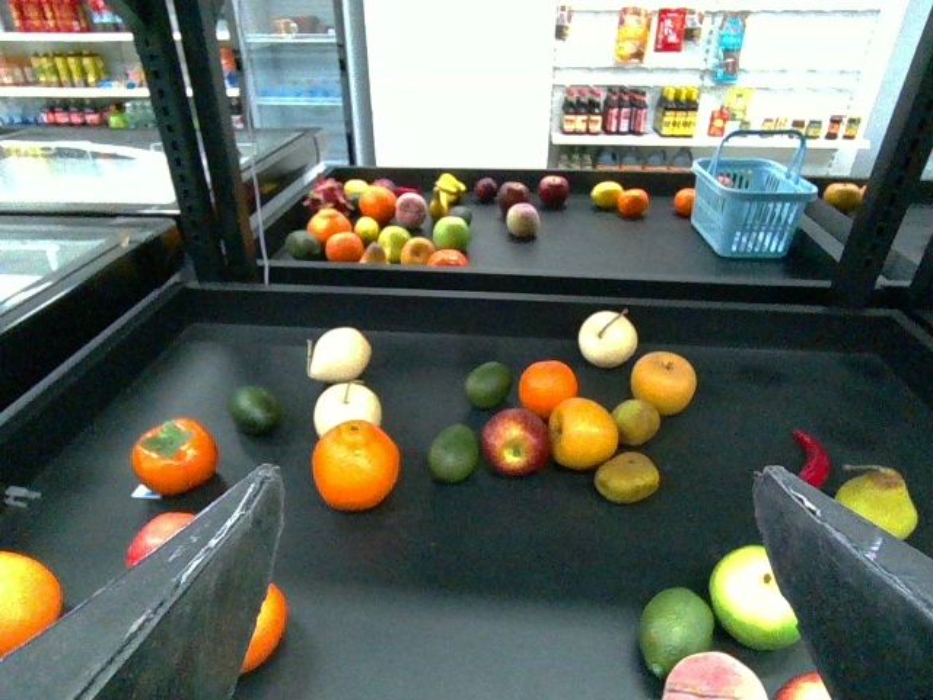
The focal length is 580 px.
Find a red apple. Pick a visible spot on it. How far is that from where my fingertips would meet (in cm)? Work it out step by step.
Where the fingertips would meet: at (512, 487), depth ≈ 10.0 cm
Red apple: at (513, 442), depth ≈ 68.6 cm
Ahead = object depth − fingertip depth = 68.6 − 10.0 = 58.6 cm
Right of the fingertips ≈ 4.7 cm
Down from the fingertips ≈ 7.8 cm
Straight-line distance = √(ahead² + right² + down²) = √(58.6² + 4.7² + 7.8²) = 59.3 cm
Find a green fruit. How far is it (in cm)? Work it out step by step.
Pixel: (674, 629)
Edges: (640, 649), (708, 606)
Apparent size = √((708 − 640)² + (649 − 606)²) = 80 px
Actual size ≈ 7.1 cm
Distance from the camera = focal length × actual size ÷ apparent size = 580 × 7.1 ÷ 80 = 51.5 cm
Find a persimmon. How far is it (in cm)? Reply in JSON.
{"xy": [172, 457], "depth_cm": 64.7}
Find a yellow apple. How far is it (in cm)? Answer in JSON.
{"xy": [664, 382], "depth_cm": 81.3}
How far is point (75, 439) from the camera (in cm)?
77.0
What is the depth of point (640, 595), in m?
0.57
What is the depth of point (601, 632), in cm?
53.3
